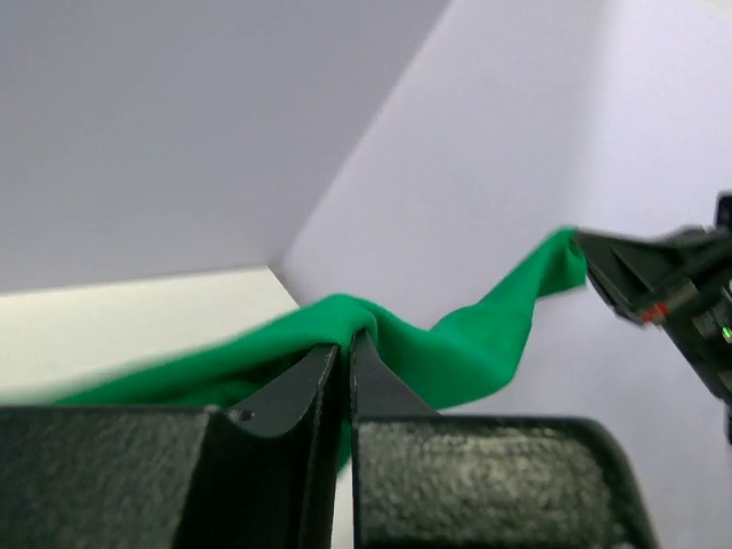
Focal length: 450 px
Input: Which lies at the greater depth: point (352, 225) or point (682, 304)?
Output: Point (352, 225).
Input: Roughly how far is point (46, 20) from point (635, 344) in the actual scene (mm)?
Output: 869 mm.
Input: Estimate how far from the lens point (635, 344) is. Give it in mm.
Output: 693 mm.
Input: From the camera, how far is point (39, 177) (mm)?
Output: 582 mm.
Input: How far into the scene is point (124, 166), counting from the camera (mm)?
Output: 646 mm.
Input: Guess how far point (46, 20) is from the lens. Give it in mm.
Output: 455 mm.
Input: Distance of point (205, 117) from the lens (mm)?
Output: 666 mm.
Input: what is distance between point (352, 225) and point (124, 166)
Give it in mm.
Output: 457 mm.
